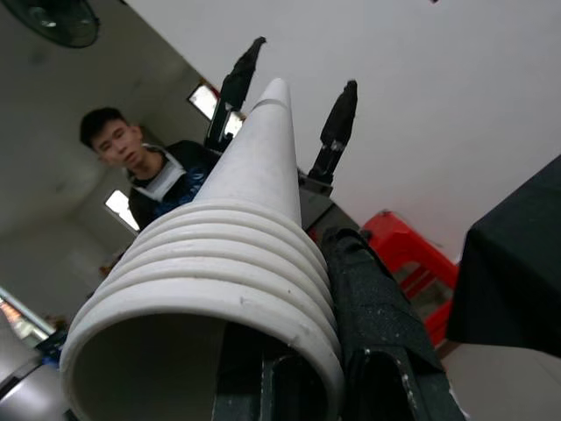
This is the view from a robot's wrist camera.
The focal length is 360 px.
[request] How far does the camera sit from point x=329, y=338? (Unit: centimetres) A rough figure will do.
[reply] 6 cm.
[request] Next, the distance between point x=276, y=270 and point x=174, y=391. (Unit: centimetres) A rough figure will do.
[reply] 4 cm.
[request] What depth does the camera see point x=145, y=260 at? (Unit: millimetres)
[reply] 60 mm.
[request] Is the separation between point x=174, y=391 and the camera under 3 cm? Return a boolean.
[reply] False
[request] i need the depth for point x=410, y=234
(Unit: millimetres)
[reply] 921 mm.
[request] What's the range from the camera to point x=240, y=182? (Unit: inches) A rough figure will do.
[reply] 4 in.
